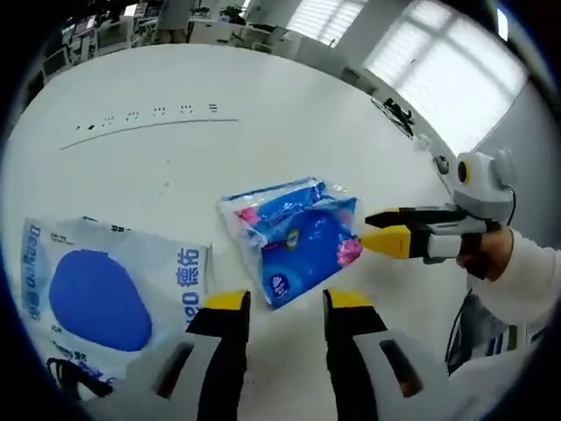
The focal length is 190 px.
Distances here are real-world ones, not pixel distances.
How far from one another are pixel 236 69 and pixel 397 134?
0.744m

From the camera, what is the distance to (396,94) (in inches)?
63.48

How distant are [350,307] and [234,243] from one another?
0.107 m

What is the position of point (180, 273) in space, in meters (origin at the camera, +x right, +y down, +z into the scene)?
(-0.073, 0.044, 0.106)

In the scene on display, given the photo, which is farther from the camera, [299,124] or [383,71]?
[383,71]

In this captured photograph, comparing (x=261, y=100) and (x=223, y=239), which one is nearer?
(x=223, y=239)

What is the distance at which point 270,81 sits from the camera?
0.390 meters

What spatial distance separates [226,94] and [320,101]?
27.7cm

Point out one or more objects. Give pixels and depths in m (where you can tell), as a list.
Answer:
- desk (175, 167): 0.164 m
- larger white wipes packet (96, 294)
- blue tissue pack (294, 235): 0.165 m

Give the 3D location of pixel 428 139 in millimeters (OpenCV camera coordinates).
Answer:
(1048, -513, 1004)

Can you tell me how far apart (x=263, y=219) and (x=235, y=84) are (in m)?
0.311

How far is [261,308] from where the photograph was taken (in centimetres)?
13.3

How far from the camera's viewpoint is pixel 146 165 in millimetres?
149

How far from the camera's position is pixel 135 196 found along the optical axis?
5.10 inches

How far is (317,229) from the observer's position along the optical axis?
0.185 m

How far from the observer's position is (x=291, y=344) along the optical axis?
124 millimetres

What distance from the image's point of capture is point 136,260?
98 millimetres

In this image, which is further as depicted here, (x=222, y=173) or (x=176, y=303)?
(x=222, y=173)
